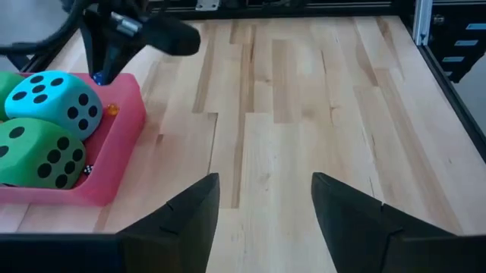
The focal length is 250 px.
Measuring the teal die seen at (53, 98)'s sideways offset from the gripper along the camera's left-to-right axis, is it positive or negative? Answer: negative
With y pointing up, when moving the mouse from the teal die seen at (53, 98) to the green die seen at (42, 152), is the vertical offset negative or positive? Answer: negative
